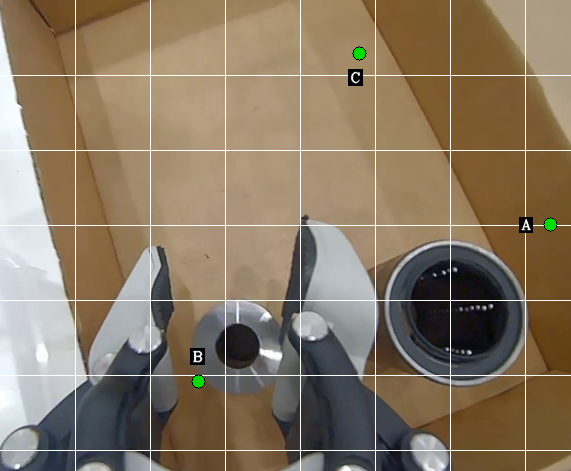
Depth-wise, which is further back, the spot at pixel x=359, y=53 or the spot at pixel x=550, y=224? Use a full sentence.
Comparing how far the spot at pixel x=359, y=53 and the spot at pixel x=550, y=224 are from the camera, the farther is the spot at pixel x=359, y=53.
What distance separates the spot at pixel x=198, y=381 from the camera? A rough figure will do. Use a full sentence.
Judging by eye, the spot at pixel x=198, y=381 is 0.18 m from the camera.
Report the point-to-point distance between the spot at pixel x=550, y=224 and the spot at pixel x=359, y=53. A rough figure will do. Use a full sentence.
A string stretched from the spot at pixel x=550, y=224 to the spot at pixel x=359, y=53 would measure 0.15 m.
